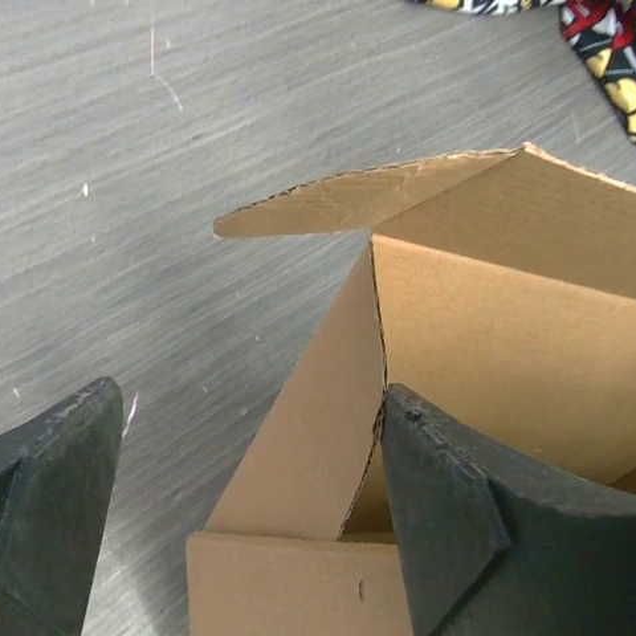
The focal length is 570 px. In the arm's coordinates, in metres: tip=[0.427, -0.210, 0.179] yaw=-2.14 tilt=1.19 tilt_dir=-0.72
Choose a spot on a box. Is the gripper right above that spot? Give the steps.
Box: at (581, 312)
Where the gripper would land: (138, 440)
Offset right in the image: about 0.121 m
Offset up in the image: about 0.034 m
Image right, in the arm's axes = (cos(yaw), sin(yaw)) = (cos(-2.14), sin(-2.14)) = (-0.539, -0.842)
Image up, in the arm's axes = (-sin(yaw), cos(yaw)) = (0.842, -0.539)
Move = offset right * image right + offset up * image up = 0.121 * (-0.539, -0.842) + 0.034 * (0.842, -0.539) = (-0.037, -0.120) m
Target = tip + move = (0.427, -0.210) + (-0.037, -0.120) = (0.390, -0.330) m
Distance to move = sqrt((-0.037)^2 + (-0.120)^2) = 0.126 m
Lined up (within 0.02 m)? 0.126 >= 0.02, so no
